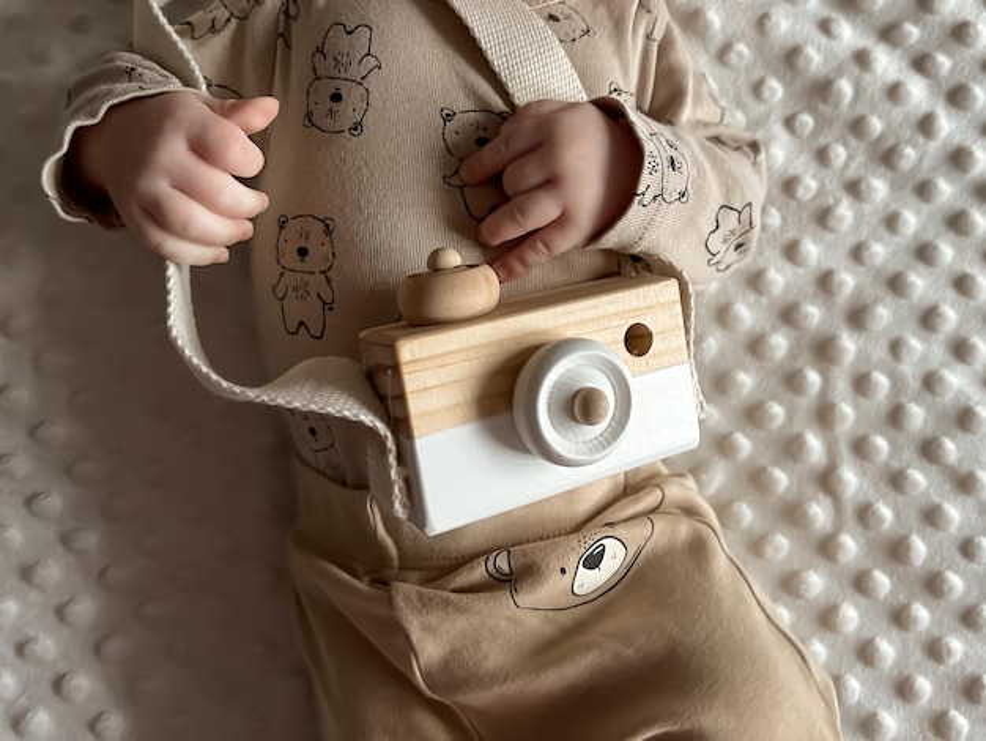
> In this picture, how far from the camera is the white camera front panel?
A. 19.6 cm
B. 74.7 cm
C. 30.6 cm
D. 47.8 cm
D. 47.8 cm
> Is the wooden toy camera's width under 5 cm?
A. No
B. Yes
A. No
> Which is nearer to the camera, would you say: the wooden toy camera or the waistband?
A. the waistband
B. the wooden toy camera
B. the wooden toy camera
